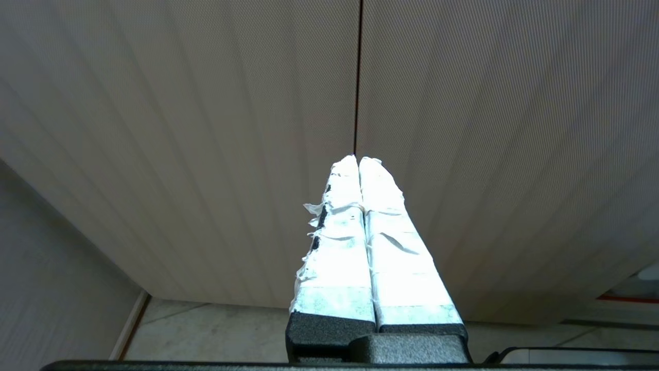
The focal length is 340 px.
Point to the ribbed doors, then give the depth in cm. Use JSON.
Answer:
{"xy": [206, 129], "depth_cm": 33.3}

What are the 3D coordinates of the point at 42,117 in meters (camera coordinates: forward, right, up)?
(0.344, -0.298, 0.075)

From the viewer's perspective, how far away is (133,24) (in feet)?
0.842

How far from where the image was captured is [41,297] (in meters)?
0.519

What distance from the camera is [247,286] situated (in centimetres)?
63.5

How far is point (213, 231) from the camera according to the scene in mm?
487

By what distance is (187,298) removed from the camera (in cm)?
71.6

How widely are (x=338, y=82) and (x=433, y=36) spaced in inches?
3.16

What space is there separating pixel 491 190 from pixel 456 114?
0.121m

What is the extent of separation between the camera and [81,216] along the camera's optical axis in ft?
1.620

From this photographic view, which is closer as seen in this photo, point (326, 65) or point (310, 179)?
point (326, 65)

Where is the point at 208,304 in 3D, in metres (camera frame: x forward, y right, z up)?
(0.775, -0.282, -0.265)

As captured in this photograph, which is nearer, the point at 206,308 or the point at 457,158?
the point at 457,158

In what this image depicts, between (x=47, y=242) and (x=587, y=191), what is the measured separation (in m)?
0.747

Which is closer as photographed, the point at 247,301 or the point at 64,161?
the point at 64,161

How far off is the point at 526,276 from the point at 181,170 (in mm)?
522

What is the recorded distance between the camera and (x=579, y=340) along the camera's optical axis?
27.69 inches

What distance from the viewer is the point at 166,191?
16.58 inches
